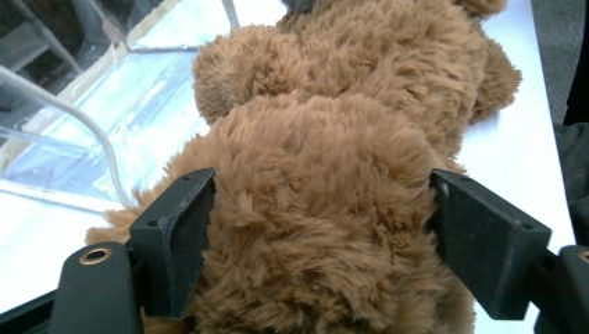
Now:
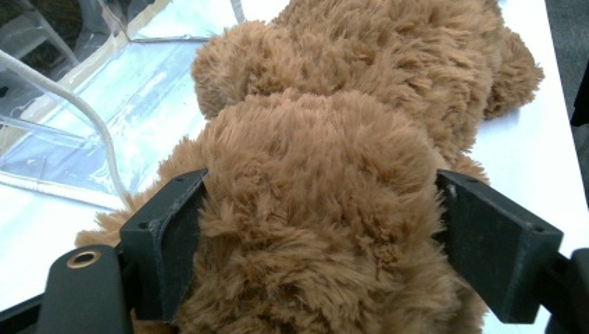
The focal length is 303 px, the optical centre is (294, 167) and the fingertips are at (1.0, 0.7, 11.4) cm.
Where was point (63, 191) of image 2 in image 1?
[68, 199]
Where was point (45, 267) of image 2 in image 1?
[58, 264]
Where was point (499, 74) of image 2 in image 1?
[480, 84]
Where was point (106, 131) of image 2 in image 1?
[107, 141]
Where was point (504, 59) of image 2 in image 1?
[484, 68]
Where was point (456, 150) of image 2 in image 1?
[446, 153]
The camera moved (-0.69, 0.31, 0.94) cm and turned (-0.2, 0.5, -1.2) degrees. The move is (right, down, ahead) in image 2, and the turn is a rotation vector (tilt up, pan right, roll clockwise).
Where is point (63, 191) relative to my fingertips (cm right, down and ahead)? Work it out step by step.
Same point in image 1: (68, 199)
Lens distortion: small
Corrected for the turn = (68, 199) rotated by (0.2, -0.5, 1.2) degrees = (63, 193)
Disparity in y = 193 - 191 = 2 px, too small to triangulate
Depth ~ 27.0 cm
Right of the camera ~ -20.9 cm
Down from the camera ~ 2.2 cm
Offset = (right, down, depth) - fingertips = (-20.9, 2.2, 27.0) - (1.0, 0.7, 11.4) = (-21.9, 1.5, 15.6) cm
Between the fingers? no
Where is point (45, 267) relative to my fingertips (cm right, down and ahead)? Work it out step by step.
Same point in image 1: (58, 264)
Lens distortion: small
Corrected for the turn = (58, 264) rotated by (0.2, -0.5, 1.2) degrees = (52, 258)
Disparity in y = 258 - 267 = -9 px, too small to triangulate
Depth ~ 22.8 cm
Right of the camera ~ -19.0 cm
Down from the camera ~ 7.7 cm
Offset = (right, down, depth) - fingertips = (-19.0, 7.7, 22.8) - (1.0, 0.7, 11.4) = (-20.0, 7.0, 11.4) cm
Between the fingers? no
